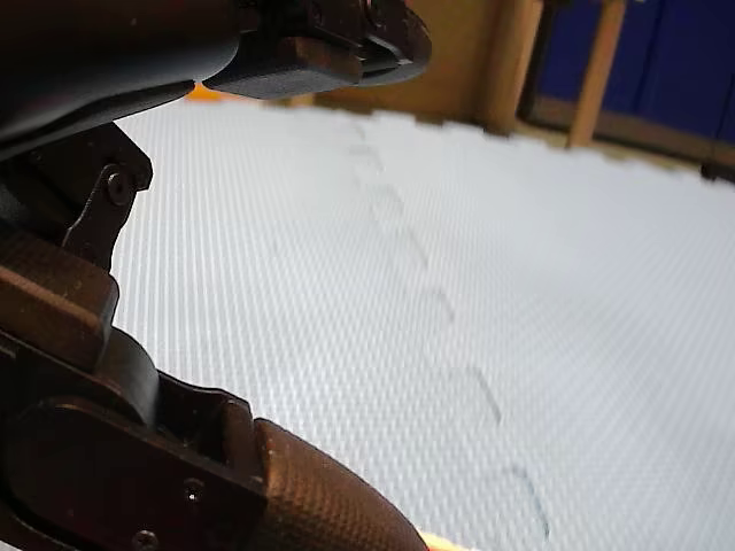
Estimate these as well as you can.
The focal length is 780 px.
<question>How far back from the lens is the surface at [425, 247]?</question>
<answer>38 cm</answer>
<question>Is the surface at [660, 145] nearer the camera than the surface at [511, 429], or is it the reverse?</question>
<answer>the surface at [511, 429]</answer>
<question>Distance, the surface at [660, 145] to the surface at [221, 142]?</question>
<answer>273 cm</answer>
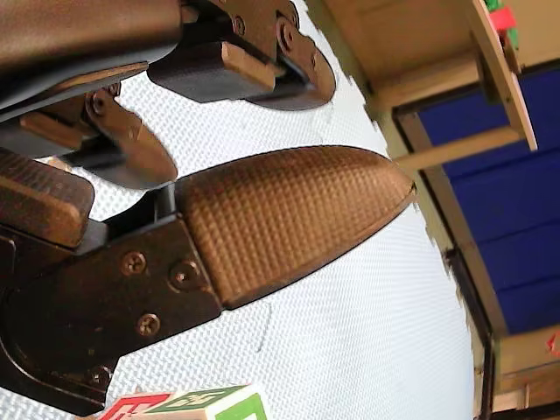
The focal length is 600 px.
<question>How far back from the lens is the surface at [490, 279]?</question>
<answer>318 cm</answer>
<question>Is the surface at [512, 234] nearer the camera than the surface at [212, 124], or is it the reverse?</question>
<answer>the surface at [212, 124]</answer>
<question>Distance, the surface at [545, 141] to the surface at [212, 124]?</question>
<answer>265 cm</answer>
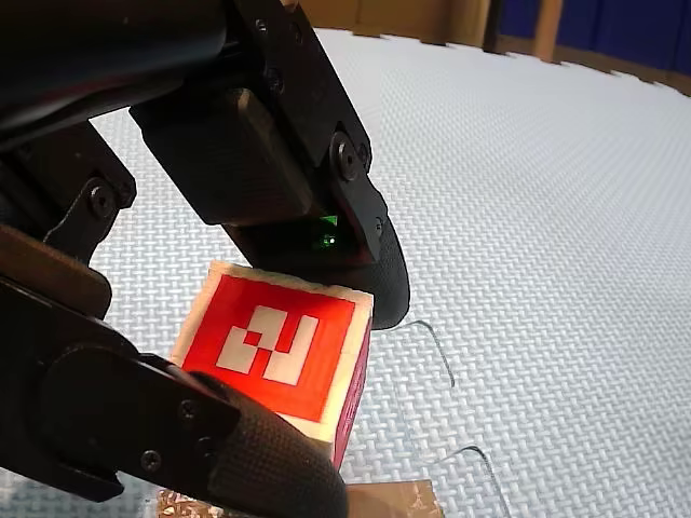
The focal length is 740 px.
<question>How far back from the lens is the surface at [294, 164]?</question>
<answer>12 cm</answer>
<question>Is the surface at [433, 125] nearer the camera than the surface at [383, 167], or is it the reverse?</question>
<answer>the surface at [383, 167]</answer>
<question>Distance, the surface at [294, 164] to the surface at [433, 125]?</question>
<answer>29 cm</answer>
